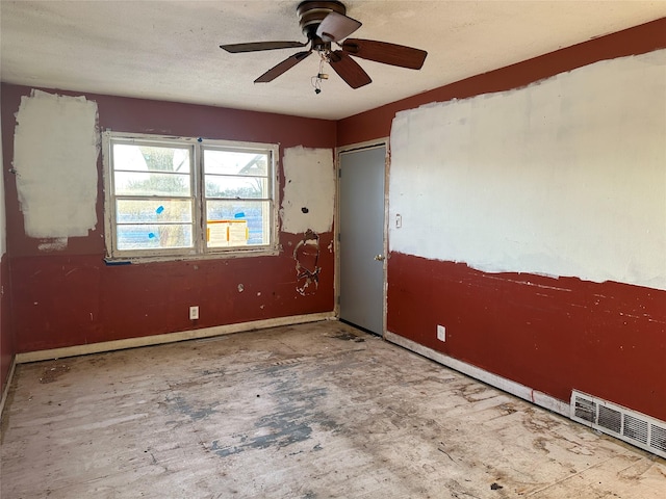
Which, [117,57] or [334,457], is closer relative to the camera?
[334,457]

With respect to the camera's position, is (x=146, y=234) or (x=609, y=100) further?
(x=146, y=234)

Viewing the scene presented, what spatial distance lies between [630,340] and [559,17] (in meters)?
1.89

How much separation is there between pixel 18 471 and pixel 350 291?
351 centimetres

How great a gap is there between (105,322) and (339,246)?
8.72 ft

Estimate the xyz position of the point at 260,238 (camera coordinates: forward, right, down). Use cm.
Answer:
(499, -83, -13)

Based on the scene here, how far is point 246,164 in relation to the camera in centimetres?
482

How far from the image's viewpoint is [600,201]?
2656 millimetres

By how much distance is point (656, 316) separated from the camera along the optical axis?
2.44 m

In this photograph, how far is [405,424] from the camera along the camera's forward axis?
2.80 m

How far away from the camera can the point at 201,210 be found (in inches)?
178

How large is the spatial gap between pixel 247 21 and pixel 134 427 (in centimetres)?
254

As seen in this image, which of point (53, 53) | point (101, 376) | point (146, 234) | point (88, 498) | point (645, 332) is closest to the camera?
point (88, 498)

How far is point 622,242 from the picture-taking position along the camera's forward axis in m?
2.56

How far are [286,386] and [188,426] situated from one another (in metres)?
0.84

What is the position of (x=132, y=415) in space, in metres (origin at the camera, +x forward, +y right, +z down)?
(2.93, -1.35, 1.12)

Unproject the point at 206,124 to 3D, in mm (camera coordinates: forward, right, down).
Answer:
(4523, -1315, -1304)

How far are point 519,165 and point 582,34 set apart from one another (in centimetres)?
88

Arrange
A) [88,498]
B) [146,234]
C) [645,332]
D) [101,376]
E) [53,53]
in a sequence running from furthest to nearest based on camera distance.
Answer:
[146,234]
[101,376]
[53,53]
[645,332]
[88,498]

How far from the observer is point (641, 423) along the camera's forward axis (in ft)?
8.23

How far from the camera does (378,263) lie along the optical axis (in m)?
4.70

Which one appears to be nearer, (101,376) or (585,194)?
(585,194)

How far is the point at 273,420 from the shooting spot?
2.85 metres
